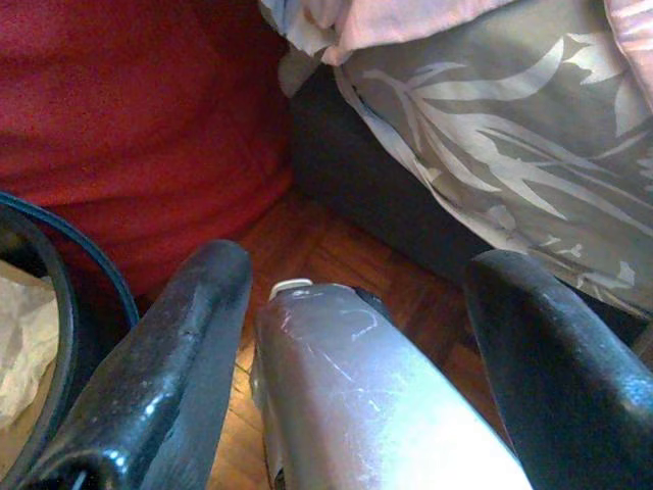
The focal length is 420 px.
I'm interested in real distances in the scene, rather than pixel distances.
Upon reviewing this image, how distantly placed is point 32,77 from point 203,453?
0.347m

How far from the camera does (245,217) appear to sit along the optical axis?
0.594 metres

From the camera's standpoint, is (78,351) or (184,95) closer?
(78,351)

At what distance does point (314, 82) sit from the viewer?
1.467 feet

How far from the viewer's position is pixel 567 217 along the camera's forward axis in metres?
0.338

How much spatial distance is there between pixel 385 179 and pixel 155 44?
256 mm

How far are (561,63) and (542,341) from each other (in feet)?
0.842

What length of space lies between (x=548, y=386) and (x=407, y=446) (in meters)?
0.053

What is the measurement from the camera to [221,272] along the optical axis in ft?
0.270

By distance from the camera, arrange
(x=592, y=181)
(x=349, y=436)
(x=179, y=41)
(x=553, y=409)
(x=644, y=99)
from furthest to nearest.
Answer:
(x=179, y=41) > (x=592, y=181) > (x=644, y=99) > (x=349, y=436) > (x=553, y=409)

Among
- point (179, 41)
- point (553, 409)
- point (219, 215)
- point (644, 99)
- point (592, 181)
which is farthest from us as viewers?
point (219, 215)

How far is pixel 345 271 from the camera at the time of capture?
0.600m

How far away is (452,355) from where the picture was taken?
0.558 metres

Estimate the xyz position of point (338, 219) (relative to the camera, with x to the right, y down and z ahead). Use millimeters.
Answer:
(18, -38, 630)

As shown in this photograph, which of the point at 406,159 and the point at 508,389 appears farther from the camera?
the point at 406,159

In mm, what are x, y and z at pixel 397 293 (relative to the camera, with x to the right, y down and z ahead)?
(101, 70, 589)

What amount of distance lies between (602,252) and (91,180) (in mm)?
466

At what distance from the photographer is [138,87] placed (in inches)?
14.50

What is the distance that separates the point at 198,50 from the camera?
1.300ft

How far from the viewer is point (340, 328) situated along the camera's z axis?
0.165m

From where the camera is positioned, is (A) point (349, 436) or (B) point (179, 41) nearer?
(A) point (349, 436)

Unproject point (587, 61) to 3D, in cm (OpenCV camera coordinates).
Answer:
(16.2, -11.4, 25.2)

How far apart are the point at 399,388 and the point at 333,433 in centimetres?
2.5
